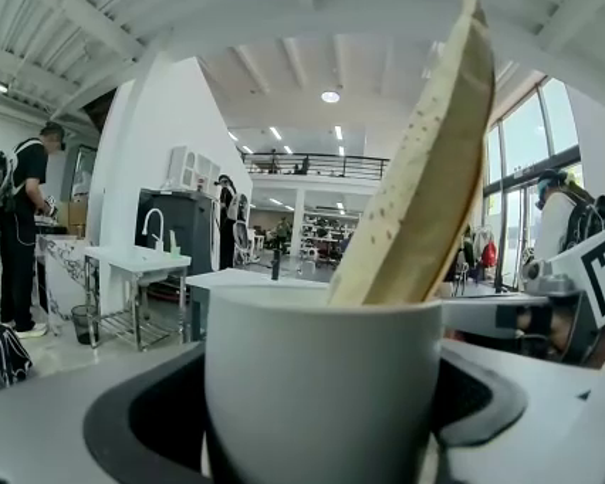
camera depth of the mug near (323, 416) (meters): 0.05
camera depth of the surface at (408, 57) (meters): 4.00
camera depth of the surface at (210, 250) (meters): 2.18
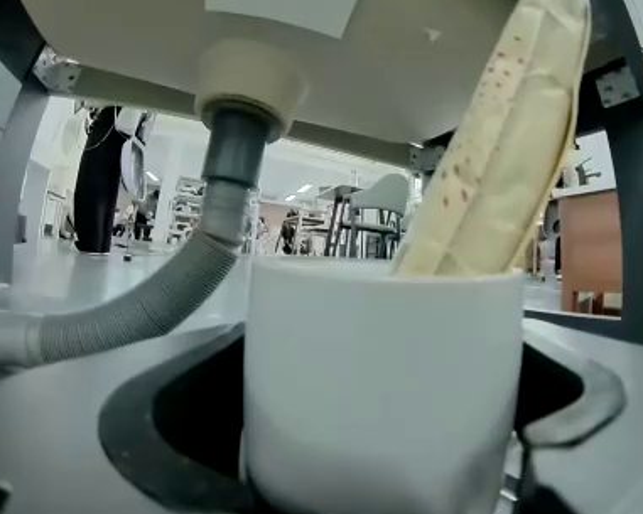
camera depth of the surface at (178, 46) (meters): 0.13
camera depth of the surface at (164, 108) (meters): 0.28
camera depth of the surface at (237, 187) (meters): 0.16
